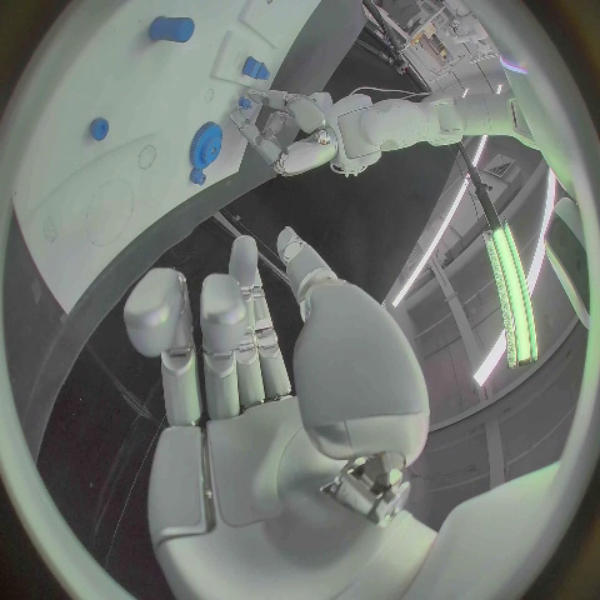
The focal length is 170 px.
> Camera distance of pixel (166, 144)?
Approx. 5.2 inches.
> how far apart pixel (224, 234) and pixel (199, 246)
Approx. 5.8 inches.
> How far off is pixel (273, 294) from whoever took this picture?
Approx. 34.8 inches.
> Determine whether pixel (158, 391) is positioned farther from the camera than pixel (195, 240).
No.
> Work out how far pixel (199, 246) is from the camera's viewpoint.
Approx. 27.8 inches.
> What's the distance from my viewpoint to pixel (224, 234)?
Approx. 31.5 inches.
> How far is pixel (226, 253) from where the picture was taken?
Approx. 31.1 inches.
